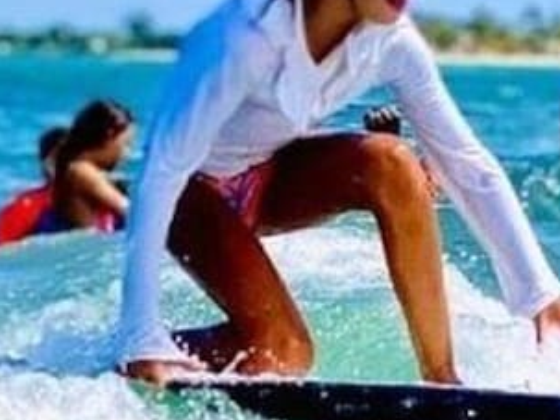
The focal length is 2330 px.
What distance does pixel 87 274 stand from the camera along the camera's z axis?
29.0 ft

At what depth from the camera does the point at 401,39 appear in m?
5.15

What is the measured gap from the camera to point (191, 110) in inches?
194

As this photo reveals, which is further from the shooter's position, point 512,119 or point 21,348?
point 512,119

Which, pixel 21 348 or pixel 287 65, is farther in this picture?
pixel 21 348

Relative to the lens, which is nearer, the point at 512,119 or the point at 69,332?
the point at 69,332

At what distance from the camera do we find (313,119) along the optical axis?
17.2 ft

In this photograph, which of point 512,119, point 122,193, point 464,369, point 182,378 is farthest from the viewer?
point 512,119

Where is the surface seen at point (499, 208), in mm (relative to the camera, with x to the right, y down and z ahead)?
(504, -4, 5327)

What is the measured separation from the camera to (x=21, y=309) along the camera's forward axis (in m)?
7.92

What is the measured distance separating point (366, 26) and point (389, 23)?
0.06m

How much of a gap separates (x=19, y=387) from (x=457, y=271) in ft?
10.2

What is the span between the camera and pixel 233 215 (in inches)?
207

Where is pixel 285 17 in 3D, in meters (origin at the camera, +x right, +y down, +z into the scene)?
(0.01, -0.41, 4.97)

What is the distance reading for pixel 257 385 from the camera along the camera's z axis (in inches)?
193

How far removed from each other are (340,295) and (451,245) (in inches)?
57.6

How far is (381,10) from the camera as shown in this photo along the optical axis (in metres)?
4.92

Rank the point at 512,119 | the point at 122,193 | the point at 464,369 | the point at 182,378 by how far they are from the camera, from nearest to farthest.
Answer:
the point at 182,378 < the point at 464,369 < the point at 122,193 < the point at 512,119

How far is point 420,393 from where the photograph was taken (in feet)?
15.6

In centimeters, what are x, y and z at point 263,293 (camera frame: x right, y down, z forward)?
(-4, 19, 528)

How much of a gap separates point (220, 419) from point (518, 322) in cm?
181

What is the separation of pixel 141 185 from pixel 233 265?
13.9 inches

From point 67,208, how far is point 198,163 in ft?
19.8
